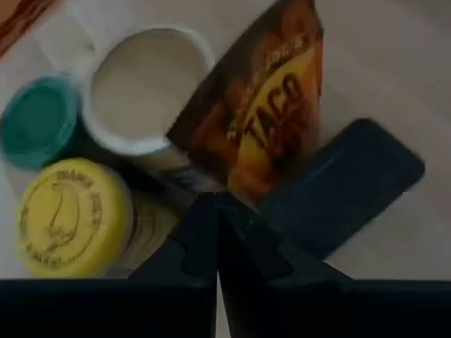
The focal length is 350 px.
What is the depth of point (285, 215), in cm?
13.5
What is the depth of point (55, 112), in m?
0.15
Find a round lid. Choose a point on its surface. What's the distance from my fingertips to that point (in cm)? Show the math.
Where the fingertips would meet: at (215, 205), depth ≈ 10.9 cm
Round lid: at (75, 209), depth ≈ 13.4 cm
Forward = object depth - fingertip depth = 13.4 - 10.9 = 2.5 cm
Right of the fingertips ≈ -5.1 cm
Down from the fingertips ≈ 0.6 cm
Distance = sqrt(forward^2 + right^2 + down^2) = sqrt(2.5^2 + (-5.1)^2 + 0.6^2) = 5.7 cm
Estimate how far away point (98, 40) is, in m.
0.31
